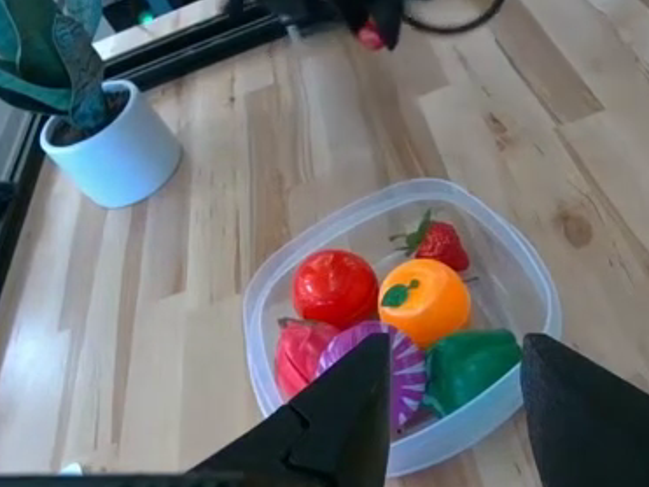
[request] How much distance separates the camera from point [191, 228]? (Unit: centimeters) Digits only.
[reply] 51.0
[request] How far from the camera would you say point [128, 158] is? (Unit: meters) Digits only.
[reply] 0.539
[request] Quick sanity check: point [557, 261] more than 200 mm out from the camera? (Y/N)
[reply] Y.
